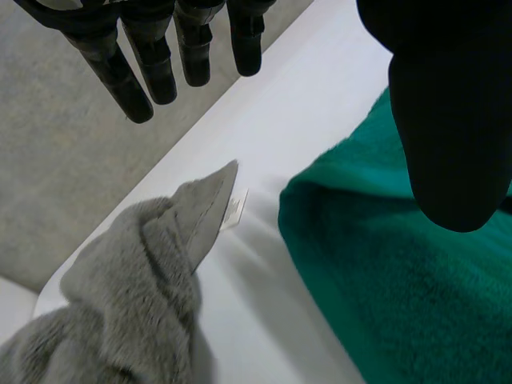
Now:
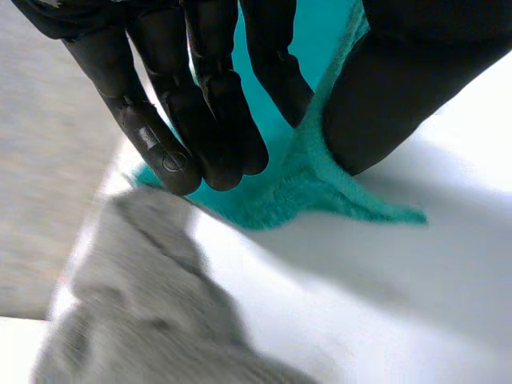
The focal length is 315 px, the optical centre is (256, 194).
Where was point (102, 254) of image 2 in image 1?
[103, 268]
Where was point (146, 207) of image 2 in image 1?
[164, 230]
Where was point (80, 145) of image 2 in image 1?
[130, 140]
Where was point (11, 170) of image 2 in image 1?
[62, 145]
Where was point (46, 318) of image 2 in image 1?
[38, 291]
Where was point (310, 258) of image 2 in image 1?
[314, 361]
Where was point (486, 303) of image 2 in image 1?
out of view
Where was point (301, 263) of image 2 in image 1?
[302, 362]
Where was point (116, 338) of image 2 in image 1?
[78, 372]
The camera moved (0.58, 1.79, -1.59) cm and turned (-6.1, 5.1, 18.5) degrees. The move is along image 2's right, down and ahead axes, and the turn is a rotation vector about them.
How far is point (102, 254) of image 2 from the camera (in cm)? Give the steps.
In image 1: (103, 268)
Lens distortion: small
Without the rotation = (103, 268) rotated by (6.1, -5.1, -18.5) degrees = (99, 286)
Parallax in y = 286 - 254 = 32 px
Pixels from centre = 286 - 194 = 92 px
Depth = (focal length * move down - pixels from centre * move ahead) / parallax = (315 * 1.79 - 92 * (-1.59)) / 32 = (563.85 - (-146.28)) / 32 = 710.13 / 32 = 22.2 cm
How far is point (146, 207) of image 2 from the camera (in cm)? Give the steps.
In image 1: (164, 230)
Lens distortion: small
Without the rotation = (164, 230) rotated by (6.1, -5.1, -18.5) degrees = (146, 230)
Parallax in y = 230 - 207 = 23 px
Pixels from centre = 230 - 194 = 36 px
Depth = (focal length * move down - pixels from centre * move ahead) / parallax = (315 * 1.79 - 36 * (-1.59)) / 23 = (563.85 - (-57.24)) / 23 = 621.09 / 23 = 27.0 cm
